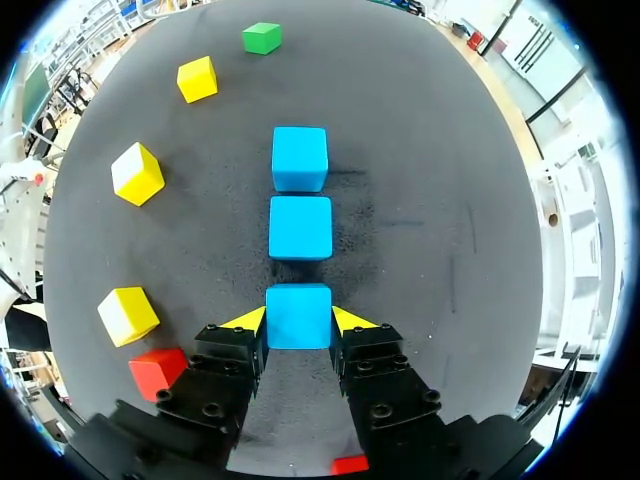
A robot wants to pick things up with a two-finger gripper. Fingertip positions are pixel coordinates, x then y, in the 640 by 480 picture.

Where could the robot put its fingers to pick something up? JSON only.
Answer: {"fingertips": [[255, 233], [345, 235]]}

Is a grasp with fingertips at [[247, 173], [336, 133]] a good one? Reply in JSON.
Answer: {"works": true}

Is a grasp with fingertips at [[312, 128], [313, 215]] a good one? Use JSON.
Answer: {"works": false, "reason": "blocked"}

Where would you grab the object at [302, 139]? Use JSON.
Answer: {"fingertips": [[258, 166], [340, 167]]}

